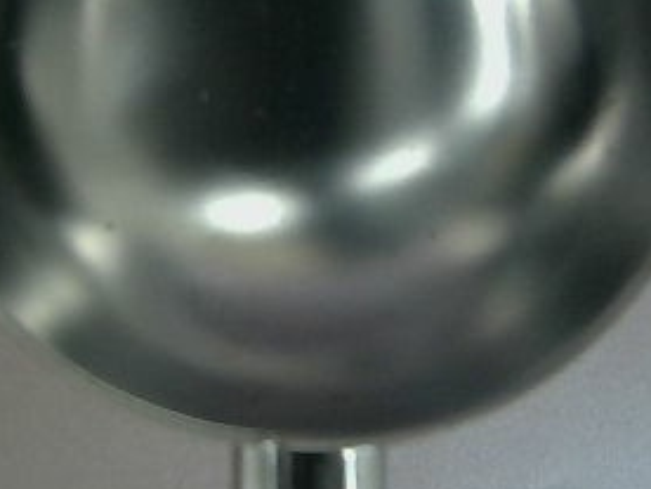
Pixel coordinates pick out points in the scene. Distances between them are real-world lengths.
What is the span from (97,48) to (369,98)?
0.112ft

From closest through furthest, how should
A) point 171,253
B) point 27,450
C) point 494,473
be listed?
point 171,253, point 27,450, point 494,473

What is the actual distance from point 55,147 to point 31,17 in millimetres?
17

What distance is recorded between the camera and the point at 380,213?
0.439 ft

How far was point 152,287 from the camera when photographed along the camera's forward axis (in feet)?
0.419

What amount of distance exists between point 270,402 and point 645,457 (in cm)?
23.7

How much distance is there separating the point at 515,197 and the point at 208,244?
38 millimetres

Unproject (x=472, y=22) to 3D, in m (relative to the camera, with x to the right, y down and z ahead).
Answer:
(0.019, -0.028, 0.138)

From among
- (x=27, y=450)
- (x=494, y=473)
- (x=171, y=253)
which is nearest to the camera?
(x=171, y=253)

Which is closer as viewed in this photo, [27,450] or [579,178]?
[579,178]

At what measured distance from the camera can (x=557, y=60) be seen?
13.9 centimetres

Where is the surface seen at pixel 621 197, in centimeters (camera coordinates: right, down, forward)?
(3.6, -0.6, 13.8)

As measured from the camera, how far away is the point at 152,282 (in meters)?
0.128

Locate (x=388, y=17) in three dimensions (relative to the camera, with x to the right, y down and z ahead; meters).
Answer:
(0.008, -0.028, 0.137)

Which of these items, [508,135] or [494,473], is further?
[494,473]

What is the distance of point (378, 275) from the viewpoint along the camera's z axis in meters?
0.132

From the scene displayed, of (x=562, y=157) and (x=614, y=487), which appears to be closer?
(x=562, y=157)

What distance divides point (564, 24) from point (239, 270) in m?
0.052

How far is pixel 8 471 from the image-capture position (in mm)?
293

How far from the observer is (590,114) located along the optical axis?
13.9 centimetres

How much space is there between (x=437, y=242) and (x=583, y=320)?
1.9 centimetres

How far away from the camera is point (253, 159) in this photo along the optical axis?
0.437 ft

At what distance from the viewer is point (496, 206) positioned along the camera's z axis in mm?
136
